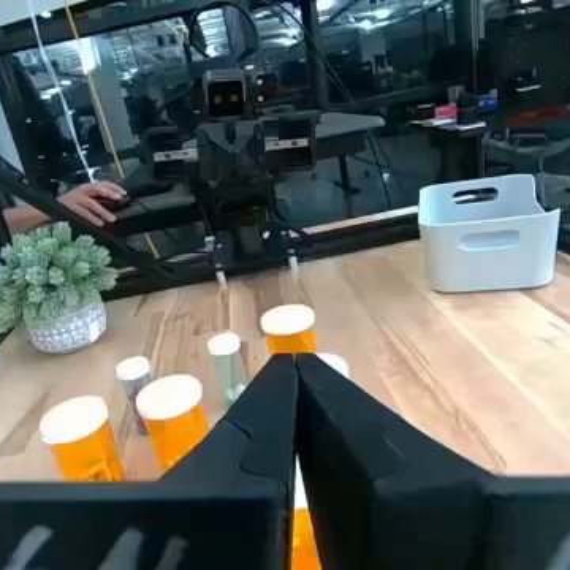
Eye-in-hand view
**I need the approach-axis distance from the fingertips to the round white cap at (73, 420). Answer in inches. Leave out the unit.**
7.7

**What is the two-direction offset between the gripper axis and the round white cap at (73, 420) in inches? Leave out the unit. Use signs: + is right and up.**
-5.2, -5.9

